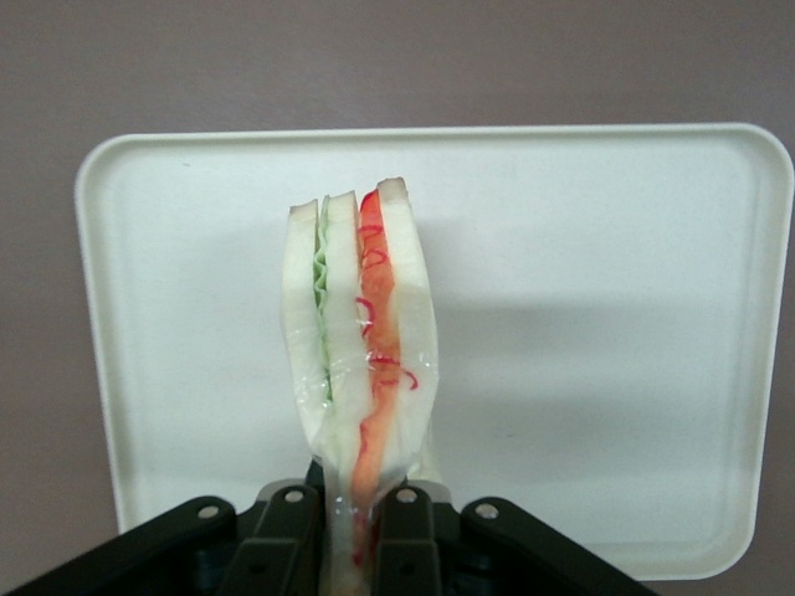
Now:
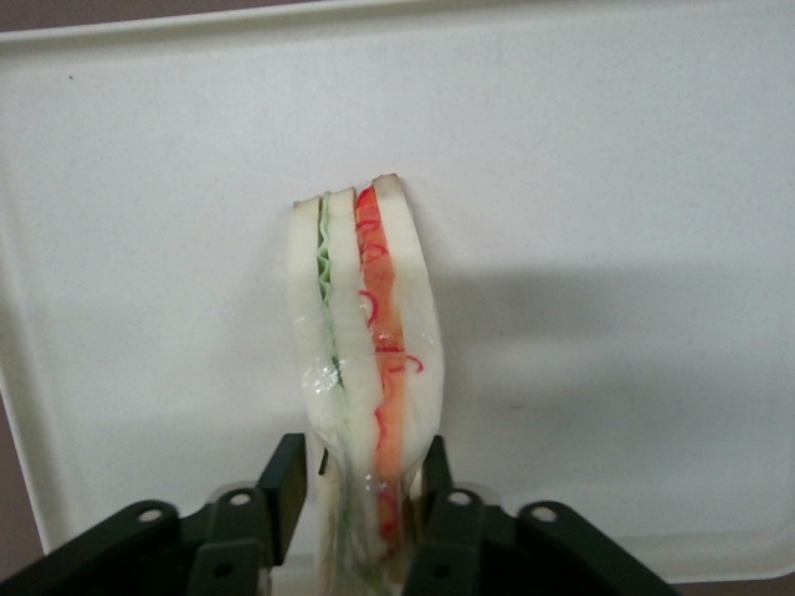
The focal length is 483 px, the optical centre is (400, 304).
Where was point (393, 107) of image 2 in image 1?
[433, 203]
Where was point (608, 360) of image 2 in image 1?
[584, 402]
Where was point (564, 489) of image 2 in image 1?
[546, 502]
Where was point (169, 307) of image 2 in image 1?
[246, 341]
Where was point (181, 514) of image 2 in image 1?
[237, 511]
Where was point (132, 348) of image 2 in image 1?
[212, 372]
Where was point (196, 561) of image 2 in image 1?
on the gripper
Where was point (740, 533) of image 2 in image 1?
[680, 542]
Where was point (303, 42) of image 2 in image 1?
[370, 152]
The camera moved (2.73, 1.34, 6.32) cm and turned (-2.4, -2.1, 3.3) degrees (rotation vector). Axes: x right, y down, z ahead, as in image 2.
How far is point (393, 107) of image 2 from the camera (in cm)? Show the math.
Same point in image 1: (433, 203)
Lens distortion: small
Corrected for the turn = (433, 203) rotated by (2.4, 2.1, -3.3) degrees = (445, 179)
Shift in y = 179 - 107 = 72 px
Pixels from centre = 179 - 304 = -125 px
Depth = (focal length * move down - pixels from centre * move ahead) / shift = (483 * 1.34 - (-125) * 6.32) / 72 = (647.22 - (-790)) / 72 = 1437.22 / 72 = 20.0 cm
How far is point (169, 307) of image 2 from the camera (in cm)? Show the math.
Same point in image 1: (246, 341)
Lens distortion: small
Corrected for the turn = (246, 341) rotated by (2.4, 2.1, -3.3) degrees = (267, 329)
Shift in x = 267 - 169 = 98 px
Pixels from centre = 267 - 400 = -133 px
Depth = (focal length * move right - pixels from centre * move ahead) / shift = (483 * 2.73 - (-133) * 6.32) / 98 = (1318.59 - (-840.56)) / 98 = 2159.15 / 98 = 22.0 cm
